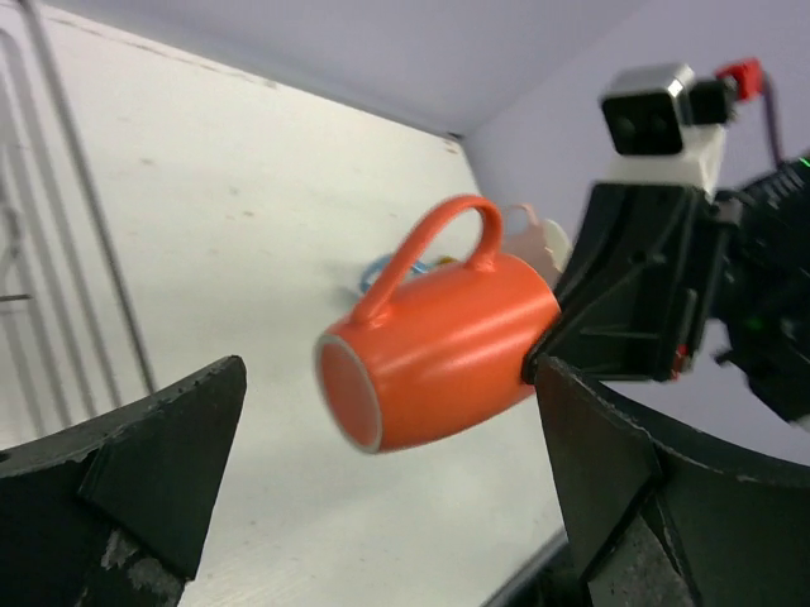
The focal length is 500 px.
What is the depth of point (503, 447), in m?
0.71
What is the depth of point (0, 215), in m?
0.37
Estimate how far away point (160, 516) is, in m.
0.10
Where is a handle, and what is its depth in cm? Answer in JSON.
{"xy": [372, 309], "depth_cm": 20.9}
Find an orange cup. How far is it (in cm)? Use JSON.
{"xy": [423, 361], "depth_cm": 20.4}
